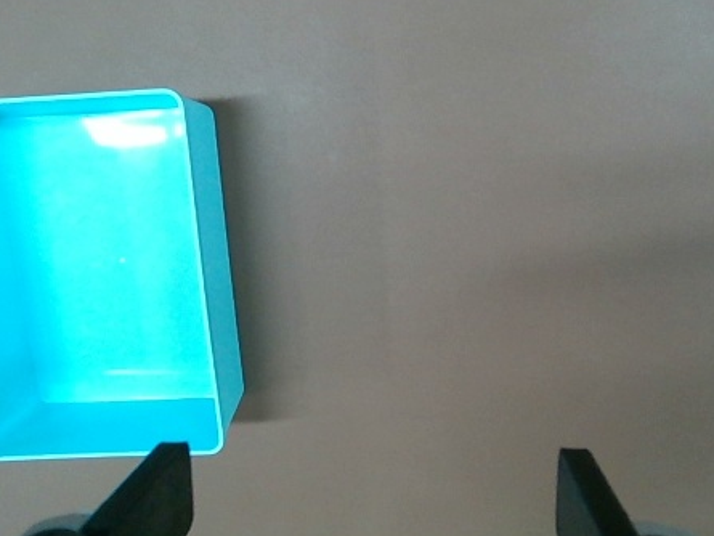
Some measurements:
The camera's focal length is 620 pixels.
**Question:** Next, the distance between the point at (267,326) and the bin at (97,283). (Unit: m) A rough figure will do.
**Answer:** approx. 0.18 meters

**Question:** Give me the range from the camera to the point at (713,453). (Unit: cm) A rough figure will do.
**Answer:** approx. 63 centimeters

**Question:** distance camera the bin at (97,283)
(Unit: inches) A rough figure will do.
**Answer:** approx. 26 inches

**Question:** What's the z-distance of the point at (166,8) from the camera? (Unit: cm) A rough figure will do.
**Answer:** approx. 59 centimeters

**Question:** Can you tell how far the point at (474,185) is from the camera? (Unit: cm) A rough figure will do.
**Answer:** approx. 60 centimeters

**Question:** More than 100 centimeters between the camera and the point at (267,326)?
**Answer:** no

